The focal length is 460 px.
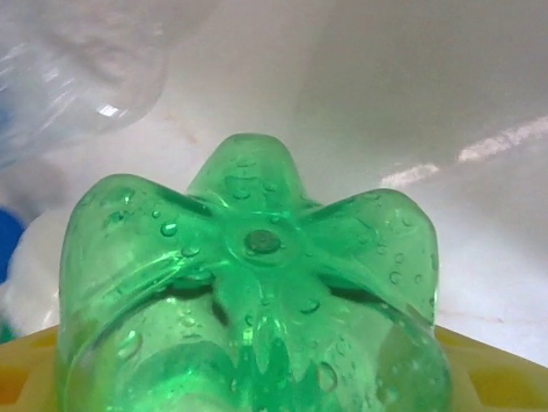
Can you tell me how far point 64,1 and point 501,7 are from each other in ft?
0.415

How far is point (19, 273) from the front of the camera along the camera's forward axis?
14.3cm

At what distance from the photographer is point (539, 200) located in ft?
0.440

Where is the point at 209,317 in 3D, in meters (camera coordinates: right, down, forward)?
(-0.008, 0.014, 0.058)

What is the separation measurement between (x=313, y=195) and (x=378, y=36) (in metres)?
0.053

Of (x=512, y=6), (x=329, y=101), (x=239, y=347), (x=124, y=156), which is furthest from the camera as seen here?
(x=124, y=156)

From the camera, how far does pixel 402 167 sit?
13.9 cm

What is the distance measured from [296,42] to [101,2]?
0.063 meters

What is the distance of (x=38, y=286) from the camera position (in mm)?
138

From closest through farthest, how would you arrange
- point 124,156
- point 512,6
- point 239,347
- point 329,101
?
point 239,347 → point 512,6 → point 329,101 → point 124,156

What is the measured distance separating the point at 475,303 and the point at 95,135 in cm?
14.2

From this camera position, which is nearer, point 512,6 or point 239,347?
point 239,347

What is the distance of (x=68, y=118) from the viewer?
158 mm

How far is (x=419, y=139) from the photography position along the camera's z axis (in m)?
0.134

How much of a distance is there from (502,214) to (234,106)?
0.283 ft

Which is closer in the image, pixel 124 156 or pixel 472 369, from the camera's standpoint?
pixel 472 369

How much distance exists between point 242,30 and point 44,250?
0.091 metres

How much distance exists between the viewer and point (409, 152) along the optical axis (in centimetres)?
13.6

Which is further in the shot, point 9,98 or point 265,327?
point 9,98

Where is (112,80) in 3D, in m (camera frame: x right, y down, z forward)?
(-0.054, -0.042, 0.147)

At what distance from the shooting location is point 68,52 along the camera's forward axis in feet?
0.478

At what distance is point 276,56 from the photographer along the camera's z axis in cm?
13.1

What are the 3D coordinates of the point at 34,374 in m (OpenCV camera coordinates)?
(-0.037, 0.026, 0.068)
